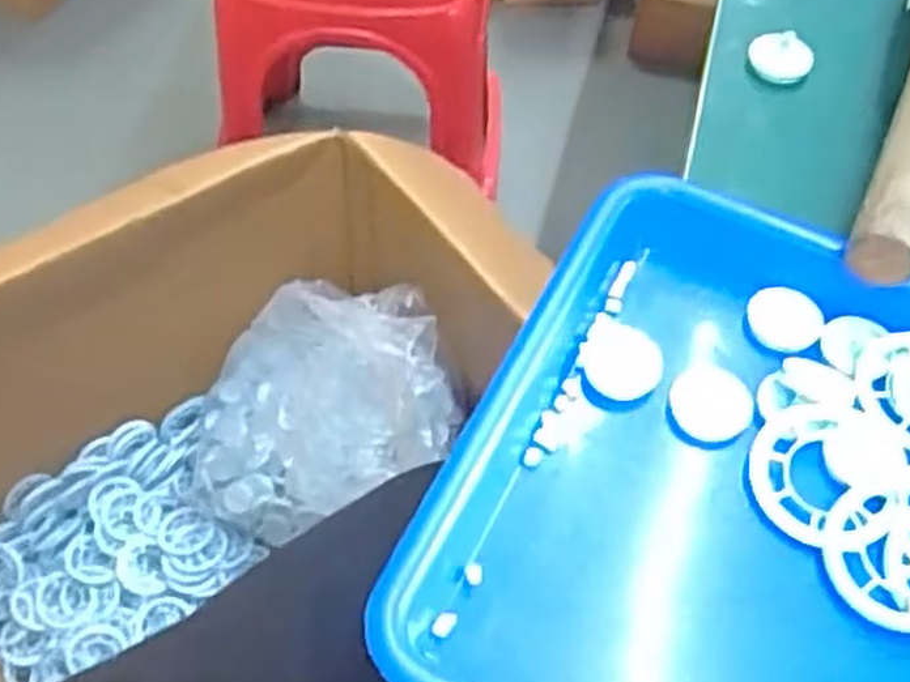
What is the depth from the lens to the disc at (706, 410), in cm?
40.9
